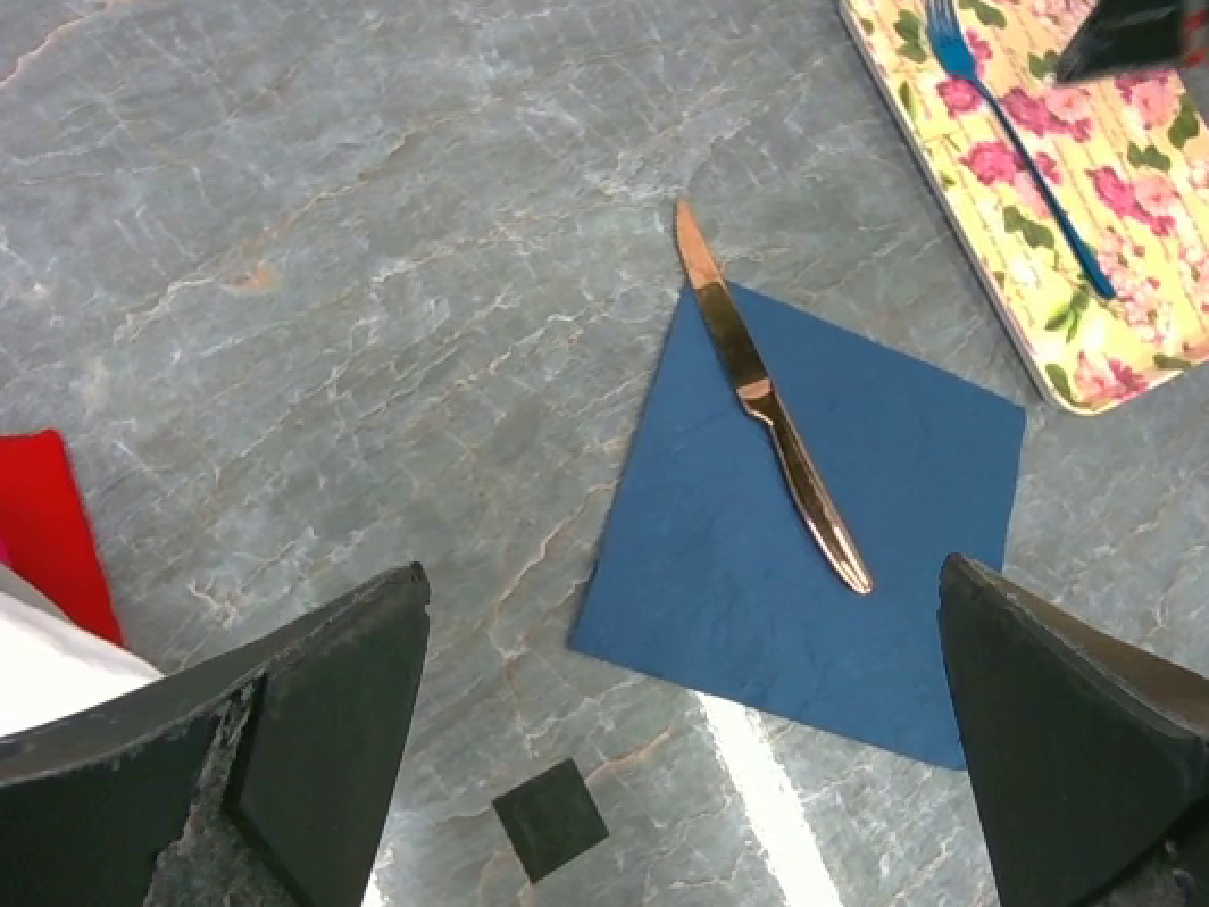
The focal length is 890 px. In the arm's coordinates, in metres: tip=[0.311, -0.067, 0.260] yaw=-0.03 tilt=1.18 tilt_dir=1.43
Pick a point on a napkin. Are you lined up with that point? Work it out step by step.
Napkin: at (714, 596)
Spot straight below the gripper: (537, 678)
Gap right in the image ≈ 0.079 m
Gap up in the image ≈ 0.037 m
Image right, in the arm's axes = (cos(yaw), sin(yaw)) = (cos(-0.03), sin(-0.03)) = (1.000, -0.030)
Image up, in the arm's axes = (-sin(yaw), cos(yaw)) = (0.030, 1.000)
Move = gap right × image right + gap up × image up = 0.079 × (1.000, -0.030) + 0.037 × (0.030, 1.000) = (0.080, 0.035) m
New position = tip + move = (0.311, -0.067) + (0.080, 0.035) = (0.391, -0.032) m
Length of the move = √(0.080² + 0.035²) = 0.087 m
Lined up (within 0.02 m)? 0.087 ≥ 0.02, so no
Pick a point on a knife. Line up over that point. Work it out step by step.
Knife: at (739, 358)
Spot straight below the gripper: (537, 678)
Gap right in the image ≈ 0.092 m
Gap up in the image ≈ 0.155 m
Image right, in the arm's axes = (cos(yaw), sin(yaw)) = (cos(-0.03), sin(-0.03)) = (1.000, -0.030)
Image up, in the arm's axes = (-sin(yaw), cos(yaw)) = (0.030, 1.000)
Move = gap right × image right + gap up × image up = 0.092 × (1.000, -0.030) + 0.155 × (0.030, 1.000) = (0.097, 0.152) m
New position = tip + move = (0.311, -0.067) + (0.097, 0.152) = (0.408, 0.085) m
Length of the move = √(0.097² + 0.152²) = 0.180 m
Lined up to begin with (within 0.02 m)? 0.180 ≥ 0.02, so no
